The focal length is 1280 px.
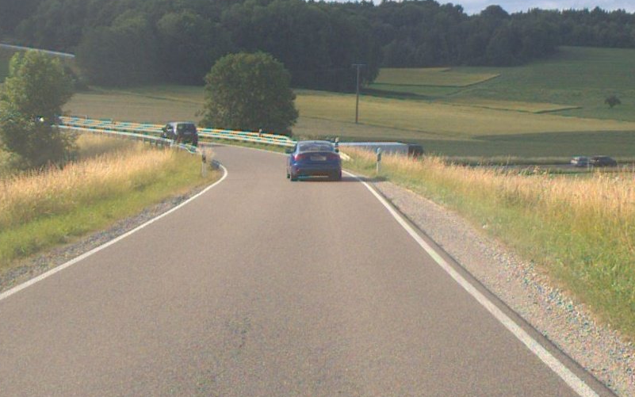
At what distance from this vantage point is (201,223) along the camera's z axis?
2485 centimetres

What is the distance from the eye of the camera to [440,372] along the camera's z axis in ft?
29.2

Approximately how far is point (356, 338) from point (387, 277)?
4.93 meters

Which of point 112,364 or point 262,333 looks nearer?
point 112,364

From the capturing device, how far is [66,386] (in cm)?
835

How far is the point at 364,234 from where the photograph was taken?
22.2 m

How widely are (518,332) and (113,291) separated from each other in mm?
4857

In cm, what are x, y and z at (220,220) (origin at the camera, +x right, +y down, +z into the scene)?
(-196, 42, 2609)

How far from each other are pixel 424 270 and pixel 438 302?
324cm

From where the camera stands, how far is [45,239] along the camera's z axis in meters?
20.0

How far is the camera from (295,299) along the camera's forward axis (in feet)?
42.9

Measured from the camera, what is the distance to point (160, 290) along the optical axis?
13882mm

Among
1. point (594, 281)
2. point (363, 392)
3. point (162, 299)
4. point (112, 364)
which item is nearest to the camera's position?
point (363, 392)

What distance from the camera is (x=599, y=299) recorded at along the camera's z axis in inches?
525

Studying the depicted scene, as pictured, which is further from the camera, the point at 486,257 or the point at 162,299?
the point at 486,257

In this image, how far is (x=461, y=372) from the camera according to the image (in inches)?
355

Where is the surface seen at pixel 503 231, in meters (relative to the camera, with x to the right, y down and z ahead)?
(3.30, 0.57, 22.62)

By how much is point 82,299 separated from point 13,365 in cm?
398

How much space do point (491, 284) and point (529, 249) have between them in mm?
4179

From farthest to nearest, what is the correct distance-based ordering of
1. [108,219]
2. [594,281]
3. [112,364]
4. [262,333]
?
1. [108,219]
2. [594,281]
3. [262,333]
4. [112,364]

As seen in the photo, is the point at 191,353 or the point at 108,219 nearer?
the point at 191,353

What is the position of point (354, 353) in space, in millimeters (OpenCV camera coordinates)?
(280, 1119, 9704)

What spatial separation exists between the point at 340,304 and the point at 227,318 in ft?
4.75
